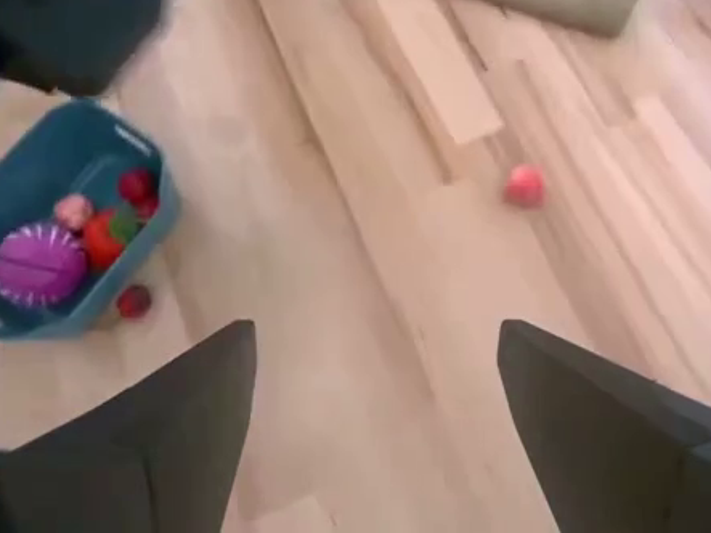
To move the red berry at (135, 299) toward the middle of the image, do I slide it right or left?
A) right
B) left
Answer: A
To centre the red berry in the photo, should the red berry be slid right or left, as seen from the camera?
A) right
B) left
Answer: A
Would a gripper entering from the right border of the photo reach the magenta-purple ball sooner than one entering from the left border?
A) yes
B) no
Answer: B
